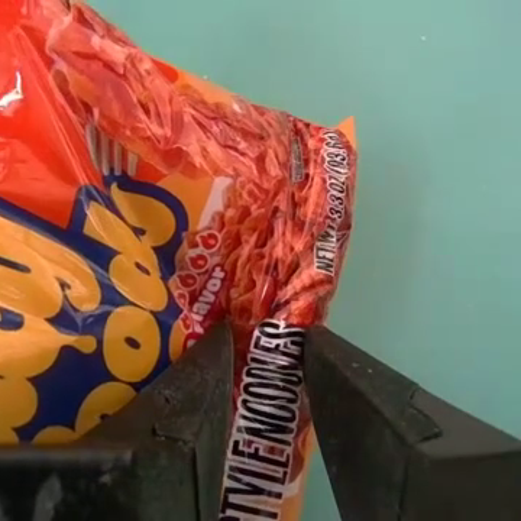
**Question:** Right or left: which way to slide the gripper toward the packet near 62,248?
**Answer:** left

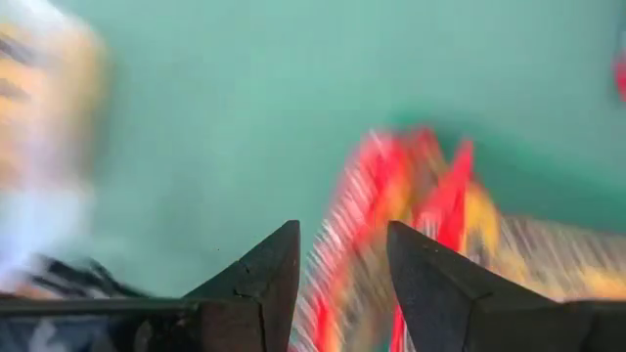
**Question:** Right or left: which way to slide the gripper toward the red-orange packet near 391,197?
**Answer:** right

